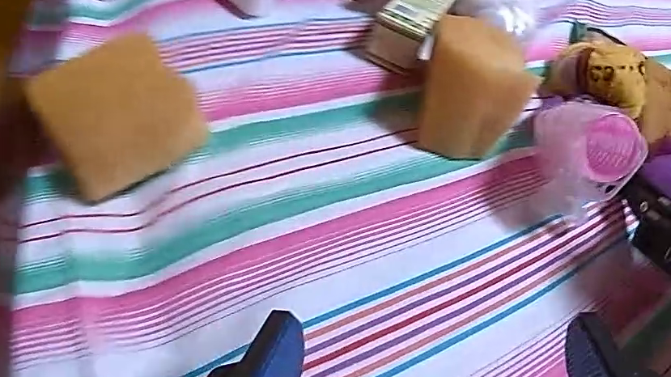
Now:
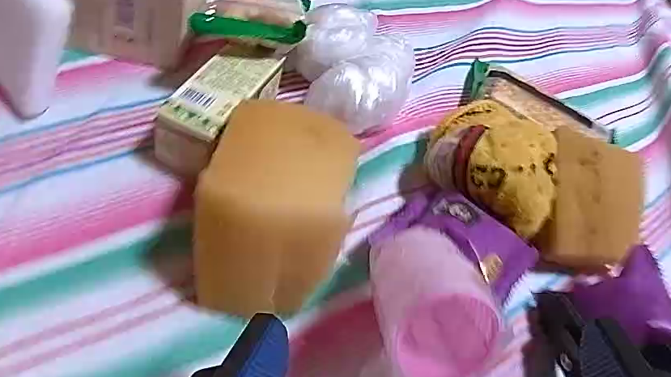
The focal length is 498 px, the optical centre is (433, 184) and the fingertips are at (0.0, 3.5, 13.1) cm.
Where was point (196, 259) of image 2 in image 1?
[424, 108]
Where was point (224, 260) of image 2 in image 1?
[452, 103]
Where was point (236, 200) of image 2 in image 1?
[469, 60]
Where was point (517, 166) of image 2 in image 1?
[621, 65]
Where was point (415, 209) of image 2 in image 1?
[554, 100]
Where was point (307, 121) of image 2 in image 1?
[488, 32]
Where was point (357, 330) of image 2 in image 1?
[526, 173]
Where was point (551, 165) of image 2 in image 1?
[642, 69]
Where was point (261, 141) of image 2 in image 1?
[471, 33]
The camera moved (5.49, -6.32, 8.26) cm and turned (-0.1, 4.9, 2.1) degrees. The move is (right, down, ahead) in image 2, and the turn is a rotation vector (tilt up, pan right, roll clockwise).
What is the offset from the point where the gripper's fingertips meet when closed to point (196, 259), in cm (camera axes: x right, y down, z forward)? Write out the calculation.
Same point in image 1: (424, 108)
Lens distortion: too large to triangulate
Depth ~ 15.4 cm
Right of the camera ~ -8.0 cm
Down from the camera ~ 2.5 cm
From the fingertips = (right, down, depth) - fingertips = (-8.0, 2.5, 15.4) - (0.0, 3.5, 13.1) = (-8.0, -1.0, 2.3) cm
Between the fingers? no
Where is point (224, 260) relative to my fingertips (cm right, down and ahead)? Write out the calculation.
Same point in image 1: (452, 103)
Lens distortion: too large to triangulate
Depth ~ 15.2 cm
Right of the camera ~ -6.8 cm
Down from the camera ~ 2.5 cm
From the fingertips = (right, down, depth) - fingertips = (-6.8, 2.5, 15.2) - (0.0, 3.5, 13.1) = (-6.8, -1.0, 2.1) cm
Between the fingers? no
